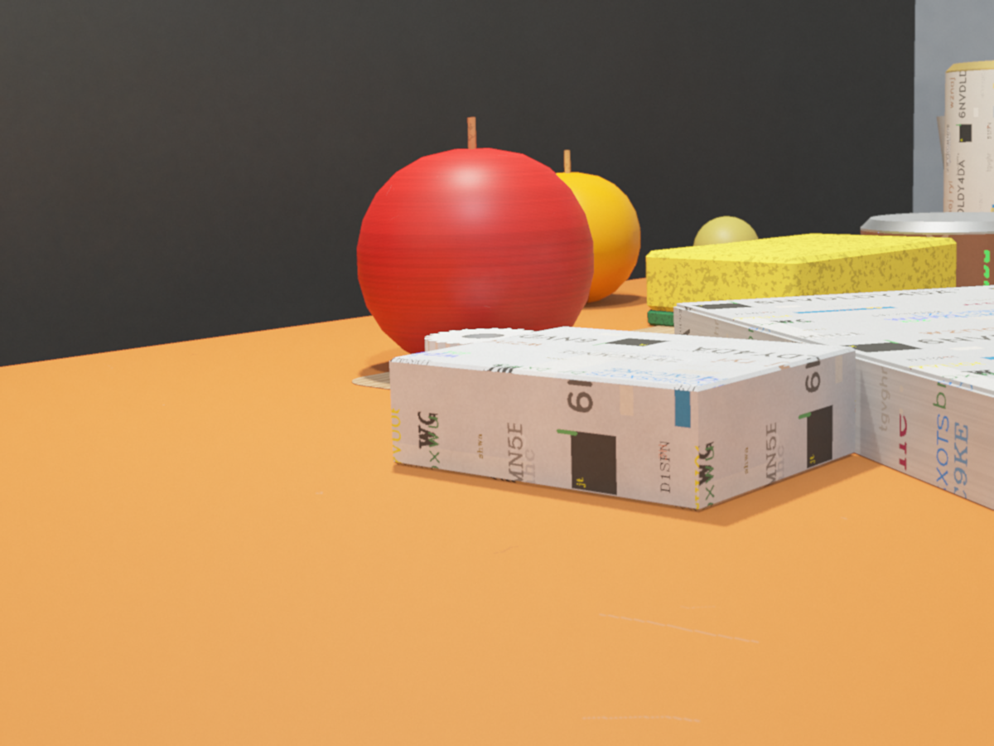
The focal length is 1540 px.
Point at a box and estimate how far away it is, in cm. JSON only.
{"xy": [626, 413], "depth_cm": 31.8}
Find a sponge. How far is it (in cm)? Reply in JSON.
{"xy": [795, 269], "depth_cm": 56.0}
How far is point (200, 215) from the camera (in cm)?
81.6
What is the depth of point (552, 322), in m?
0.489
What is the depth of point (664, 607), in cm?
24.9
